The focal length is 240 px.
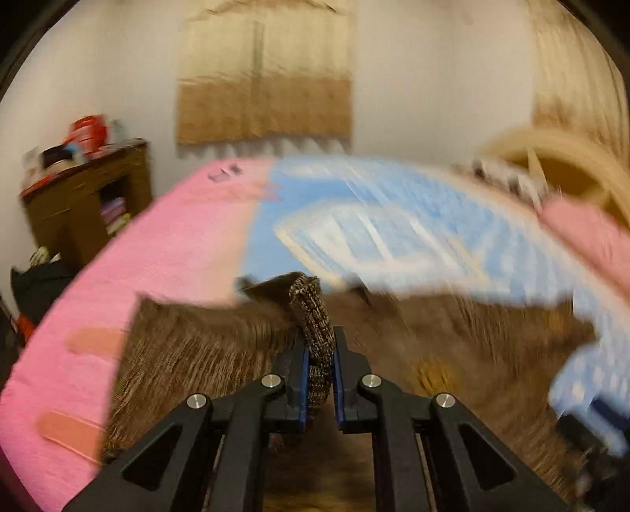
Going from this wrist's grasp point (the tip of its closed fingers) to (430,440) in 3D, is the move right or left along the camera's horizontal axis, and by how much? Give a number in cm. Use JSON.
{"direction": "right", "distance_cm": 3.6}

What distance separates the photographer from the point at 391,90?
1.59 metres

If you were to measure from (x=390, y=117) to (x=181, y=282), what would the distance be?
7.083ft

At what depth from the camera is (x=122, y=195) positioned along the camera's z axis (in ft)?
4.67

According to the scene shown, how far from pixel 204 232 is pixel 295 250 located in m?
0.18

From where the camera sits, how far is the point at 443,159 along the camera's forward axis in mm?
1975

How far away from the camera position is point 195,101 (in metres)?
1.42

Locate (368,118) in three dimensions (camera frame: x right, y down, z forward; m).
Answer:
(0.444, -1.305, 1.749)

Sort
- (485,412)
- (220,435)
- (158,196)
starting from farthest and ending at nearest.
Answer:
(158,196), (485,412), (220,435)

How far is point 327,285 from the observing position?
30.3 centimetres

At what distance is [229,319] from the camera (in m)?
0.24

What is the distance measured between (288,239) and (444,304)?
264mm

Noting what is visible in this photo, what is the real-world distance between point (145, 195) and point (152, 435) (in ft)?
7.47

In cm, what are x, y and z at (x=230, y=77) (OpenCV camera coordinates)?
(-67.9, -151.7, 135.9)

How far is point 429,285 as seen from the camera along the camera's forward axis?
31.1cm

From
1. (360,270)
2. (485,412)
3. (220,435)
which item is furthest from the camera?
(360,270)

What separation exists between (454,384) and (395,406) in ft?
0.53

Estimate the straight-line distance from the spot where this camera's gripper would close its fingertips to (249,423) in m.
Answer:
0.08

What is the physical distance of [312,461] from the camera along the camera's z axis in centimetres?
12.7

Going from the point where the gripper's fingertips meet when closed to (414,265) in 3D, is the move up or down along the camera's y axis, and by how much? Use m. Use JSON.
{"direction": "up", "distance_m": 0.043}

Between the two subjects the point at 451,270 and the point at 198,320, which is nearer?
the point at 198,320

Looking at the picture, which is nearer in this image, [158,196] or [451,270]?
[451,270]

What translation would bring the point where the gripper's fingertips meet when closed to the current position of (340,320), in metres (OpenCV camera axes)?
(0.025, 0.016, 0.113)

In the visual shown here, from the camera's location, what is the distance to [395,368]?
193 mm

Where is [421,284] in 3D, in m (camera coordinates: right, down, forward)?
(0.145, 0.019, 0.312)

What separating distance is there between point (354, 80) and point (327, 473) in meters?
2.25

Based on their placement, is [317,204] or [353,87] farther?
[353,87]
